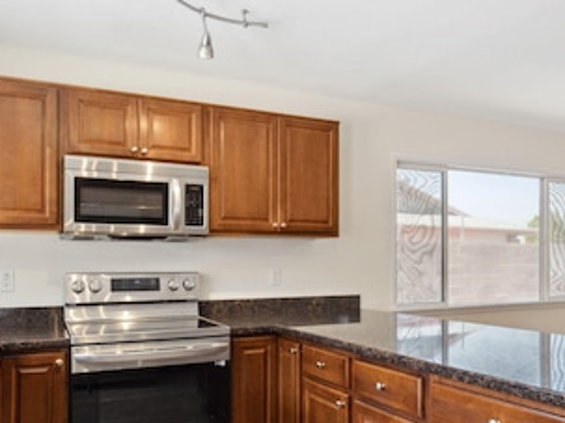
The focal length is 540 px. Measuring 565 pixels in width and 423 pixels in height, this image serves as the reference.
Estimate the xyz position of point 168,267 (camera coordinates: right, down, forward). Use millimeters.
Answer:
(-689, 351, 3228)

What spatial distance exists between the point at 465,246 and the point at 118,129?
2.86 m

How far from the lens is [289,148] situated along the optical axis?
3.33 m

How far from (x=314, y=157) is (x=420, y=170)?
47.3 inches

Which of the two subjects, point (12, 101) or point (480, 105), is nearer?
point (12, 101)

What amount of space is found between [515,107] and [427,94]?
0.79 metres

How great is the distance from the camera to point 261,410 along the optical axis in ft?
9.05

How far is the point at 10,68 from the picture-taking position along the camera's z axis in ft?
9.84

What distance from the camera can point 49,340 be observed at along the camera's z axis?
2331 mm

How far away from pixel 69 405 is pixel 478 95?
3.25 metres

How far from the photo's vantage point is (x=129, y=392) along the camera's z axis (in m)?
2.40

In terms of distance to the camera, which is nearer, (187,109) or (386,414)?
(386,414)

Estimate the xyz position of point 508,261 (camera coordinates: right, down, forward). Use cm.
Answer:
(193, 45, 455)

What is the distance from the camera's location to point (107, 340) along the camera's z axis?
2431 mm

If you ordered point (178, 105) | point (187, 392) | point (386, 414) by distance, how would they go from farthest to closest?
point (178, 105) → point (187, 392) → point (386, 414)

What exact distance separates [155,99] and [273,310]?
144 cm

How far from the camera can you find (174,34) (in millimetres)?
2867

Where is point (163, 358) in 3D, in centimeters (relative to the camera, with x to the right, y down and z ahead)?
(-56, 70, 245)

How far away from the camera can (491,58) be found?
3.19 m

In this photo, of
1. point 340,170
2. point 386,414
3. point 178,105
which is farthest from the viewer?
point 340,170

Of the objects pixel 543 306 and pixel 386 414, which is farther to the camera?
pixel 543 306

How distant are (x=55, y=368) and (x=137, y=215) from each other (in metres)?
0.88

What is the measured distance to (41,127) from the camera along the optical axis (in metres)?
2.74
